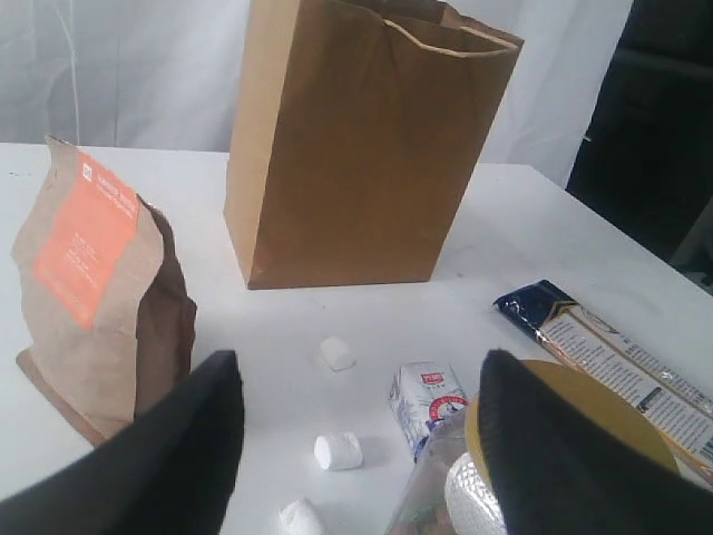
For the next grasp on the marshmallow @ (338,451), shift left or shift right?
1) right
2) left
2) left
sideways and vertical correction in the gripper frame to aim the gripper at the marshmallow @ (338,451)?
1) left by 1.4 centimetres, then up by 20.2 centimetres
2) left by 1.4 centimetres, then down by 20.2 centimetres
2) left by 1.4 centimetres, then down by 20.2 centimetres
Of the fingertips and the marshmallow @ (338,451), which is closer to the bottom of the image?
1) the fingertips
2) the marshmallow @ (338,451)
2) the marshmallow @ (338,451)
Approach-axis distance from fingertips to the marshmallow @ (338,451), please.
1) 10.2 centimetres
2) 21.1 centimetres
2) 21.1 centimetres
